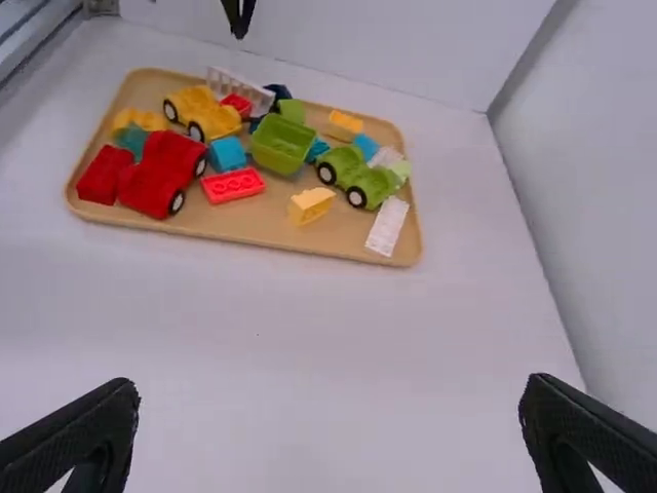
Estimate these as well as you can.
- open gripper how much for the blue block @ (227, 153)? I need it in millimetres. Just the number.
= 39
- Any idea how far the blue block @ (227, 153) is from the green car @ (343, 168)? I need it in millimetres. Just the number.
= 138
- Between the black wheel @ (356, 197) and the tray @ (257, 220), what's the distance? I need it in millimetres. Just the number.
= 122
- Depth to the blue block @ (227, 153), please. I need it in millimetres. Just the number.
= 450
